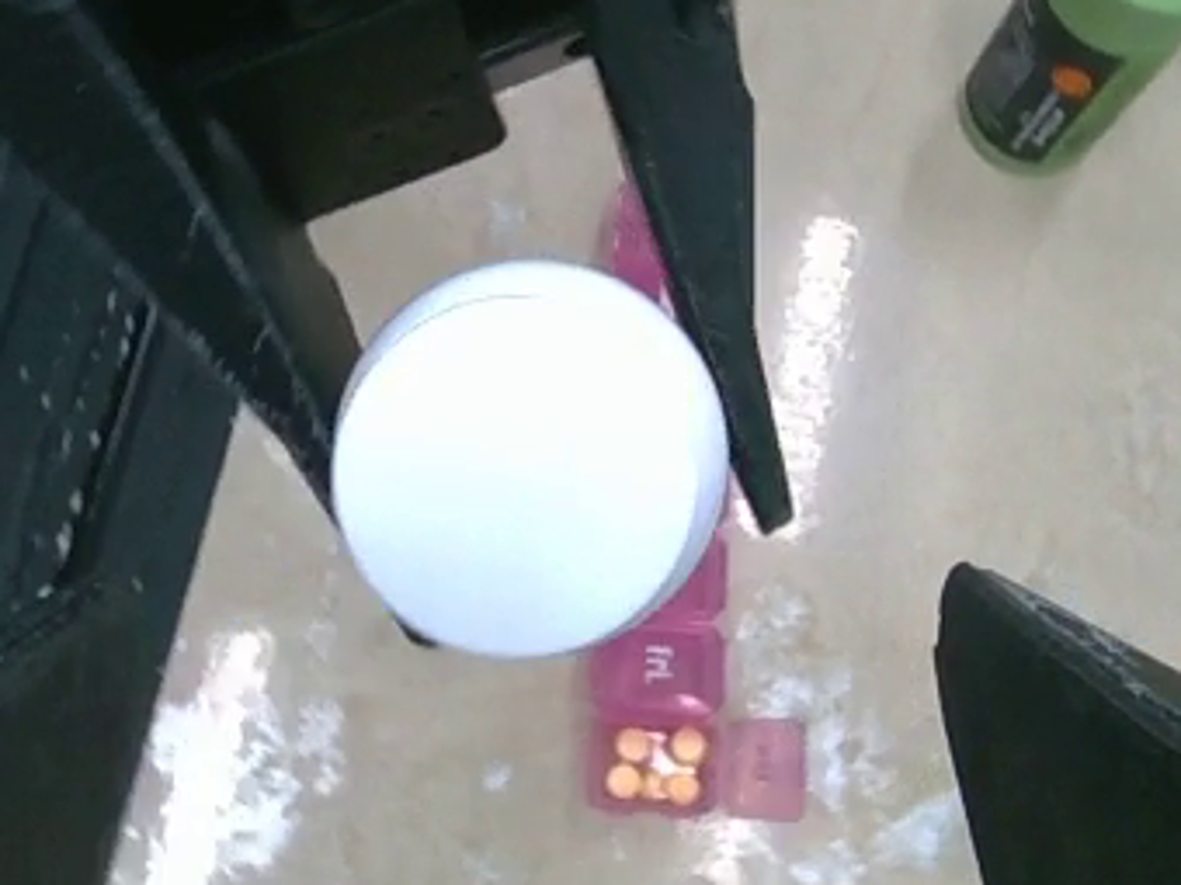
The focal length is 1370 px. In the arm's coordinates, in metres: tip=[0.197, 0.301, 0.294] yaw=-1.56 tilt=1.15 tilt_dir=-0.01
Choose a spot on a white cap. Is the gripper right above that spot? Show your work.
White cap: pixel (533, 442)
Where the gripper would land: (535, 601)
Gap right in the image: about -0.001 m
Gap up in the image: about 0.015 m
Image right, in the arm's axes = (cos(yaw), sin(yaw)) = (cos(-1.56), sin(-1.56)) = (0.011, -1.000)
Image up, in the arm's axes = (-sin(yaw), cos(yaw)) = (1.000, 0.011)
Move = gap right * image right + gap up * image up = -0.001 * (0.011, -1.000) + 0.015 * (1.000, 0.011) = (0.015, 0.001) m
Goal = tip + move = (0.197, 0.301) + (0.015, 0.001) = (0.212, 0.302) m
Length of the move = sqrt(0.015^2 + 0.001^2) = 0.015 m
Lined up (within 0.02 m)? 0.015 < 0.02, so yes
